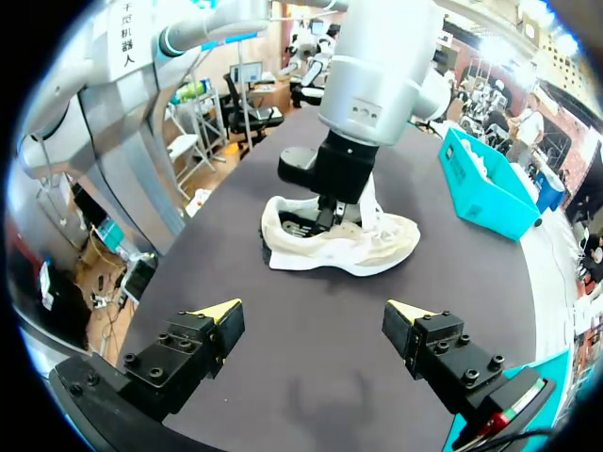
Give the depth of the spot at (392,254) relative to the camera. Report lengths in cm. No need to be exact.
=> Somewhere near 32cm.
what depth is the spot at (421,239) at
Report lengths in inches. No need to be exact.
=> 16in or so.
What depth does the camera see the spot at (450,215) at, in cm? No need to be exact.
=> The spot at (450,215) sits about 45cm away.
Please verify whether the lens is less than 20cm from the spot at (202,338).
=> yep
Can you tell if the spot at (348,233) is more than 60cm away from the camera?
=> nope
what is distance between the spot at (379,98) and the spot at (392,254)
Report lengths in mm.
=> ~247mm
